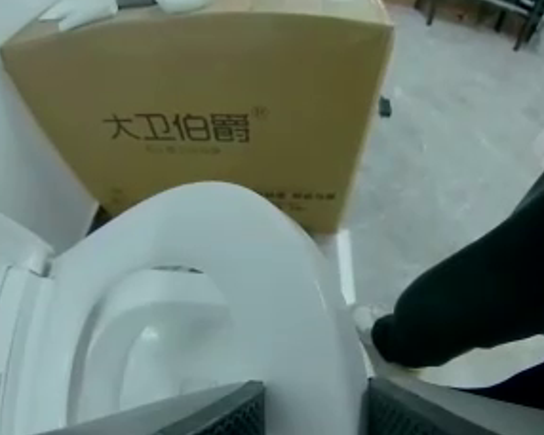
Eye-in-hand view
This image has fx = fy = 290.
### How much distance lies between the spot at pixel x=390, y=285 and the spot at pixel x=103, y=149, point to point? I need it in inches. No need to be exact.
Best guess: 34 in.

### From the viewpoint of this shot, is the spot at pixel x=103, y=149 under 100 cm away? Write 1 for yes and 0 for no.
1

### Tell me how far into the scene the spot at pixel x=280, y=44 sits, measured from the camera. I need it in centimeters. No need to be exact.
44 cm, roughly.

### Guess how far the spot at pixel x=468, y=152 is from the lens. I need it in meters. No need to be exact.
About 1.09 m from the camera.

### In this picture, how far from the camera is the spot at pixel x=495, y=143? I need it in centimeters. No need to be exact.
It's 113 cm away.

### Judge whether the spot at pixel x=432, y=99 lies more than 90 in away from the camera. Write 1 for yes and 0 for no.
0

